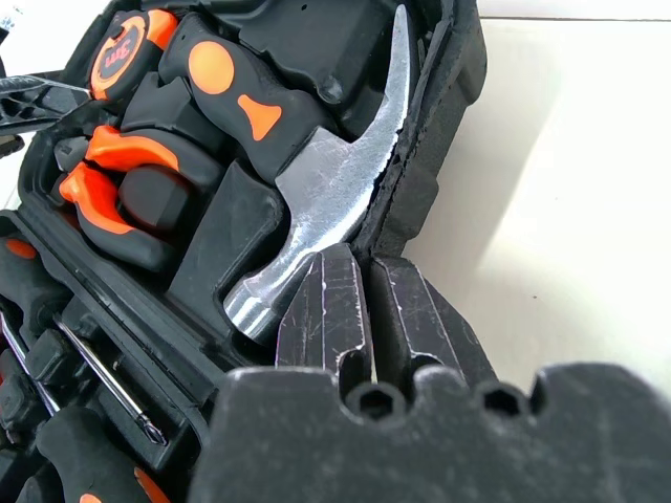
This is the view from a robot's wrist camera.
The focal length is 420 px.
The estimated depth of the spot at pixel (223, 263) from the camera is 13.4cm.
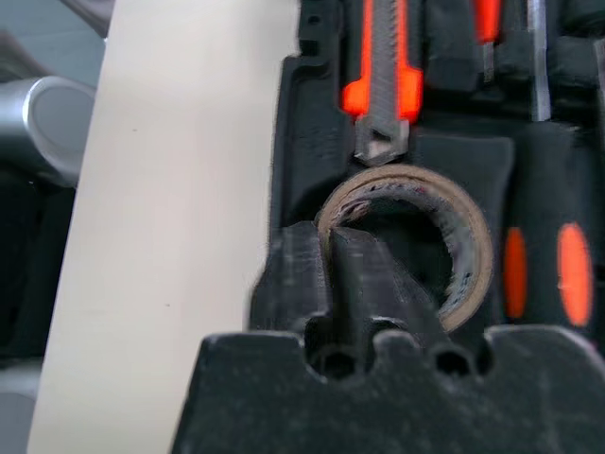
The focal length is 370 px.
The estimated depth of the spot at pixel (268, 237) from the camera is 12.5cm.
